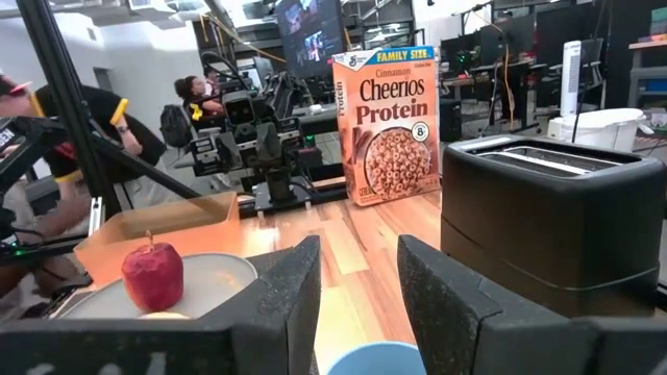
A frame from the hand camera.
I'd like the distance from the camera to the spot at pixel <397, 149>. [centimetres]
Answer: 71.7
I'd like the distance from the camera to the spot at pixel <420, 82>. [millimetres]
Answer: 694
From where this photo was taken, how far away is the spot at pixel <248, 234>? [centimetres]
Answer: 67.5
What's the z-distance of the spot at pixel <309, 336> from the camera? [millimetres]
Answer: 82
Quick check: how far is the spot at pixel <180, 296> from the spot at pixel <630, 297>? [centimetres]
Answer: 53.4
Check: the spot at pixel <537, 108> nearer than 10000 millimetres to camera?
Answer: Yes.
